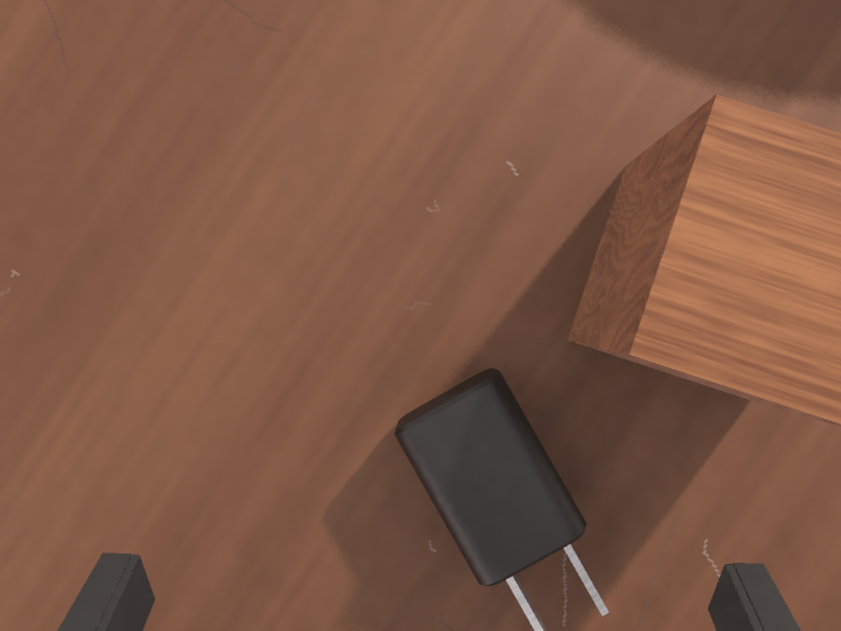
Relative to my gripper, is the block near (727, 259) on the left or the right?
right

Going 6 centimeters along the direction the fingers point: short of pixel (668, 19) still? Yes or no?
yes

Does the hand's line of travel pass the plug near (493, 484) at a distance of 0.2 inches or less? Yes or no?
no

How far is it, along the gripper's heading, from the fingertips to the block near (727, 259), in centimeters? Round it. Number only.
1

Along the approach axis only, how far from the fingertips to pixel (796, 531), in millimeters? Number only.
20

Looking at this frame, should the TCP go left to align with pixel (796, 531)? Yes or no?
no

